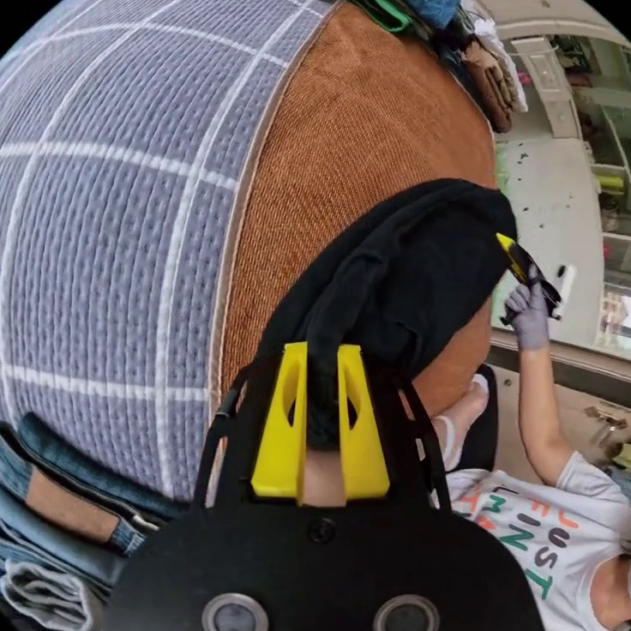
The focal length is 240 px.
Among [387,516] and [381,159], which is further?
[381,159]

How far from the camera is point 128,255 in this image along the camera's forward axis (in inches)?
7.13

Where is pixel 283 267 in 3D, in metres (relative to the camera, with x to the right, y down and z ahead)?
(-0.037, -0.056, 0.272)

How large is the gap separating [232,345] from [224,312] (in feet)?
0.120

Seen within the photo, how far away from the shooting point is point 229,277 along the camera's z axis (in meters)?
0.237

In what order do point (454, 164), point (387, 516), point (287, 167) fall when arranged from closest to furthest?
1. point (387, 516)
2. point (287, 167)
3. point (454, 164)

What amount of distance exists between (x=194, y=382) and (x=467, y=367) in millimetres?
652

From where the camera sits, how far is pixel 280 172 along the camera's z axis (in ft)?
0.842

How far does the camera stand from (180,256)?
0.209 meters

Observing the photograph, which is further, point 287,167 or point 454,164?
point 454,164

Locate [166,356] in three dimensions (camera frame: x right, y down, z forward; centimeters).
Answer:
(-14.6, 3.6, 20.7)

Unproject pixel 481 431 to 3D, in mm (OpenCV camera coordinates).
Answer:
(483, 323, 538)

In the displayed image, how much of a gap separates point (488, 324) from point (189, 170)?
0.795 m

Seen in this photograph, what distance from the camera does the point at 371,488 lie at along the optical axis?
55mm

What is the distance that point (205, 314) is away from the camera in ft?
0.745

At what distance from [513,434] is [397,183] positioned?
1.589 m

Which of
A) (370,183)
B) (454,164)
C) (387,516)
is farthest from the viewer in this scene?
(454,164)

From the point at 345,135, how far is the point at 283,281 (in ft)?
0.794

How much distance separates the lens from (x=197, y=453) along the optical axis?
0.222m

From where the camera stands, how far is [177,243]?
0.675 feet

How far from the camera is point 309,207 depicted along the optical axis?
11.18 inches

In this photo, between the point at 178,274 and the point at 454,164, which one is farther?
the point at 454,164

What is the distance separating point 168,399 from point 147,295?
0.343ft
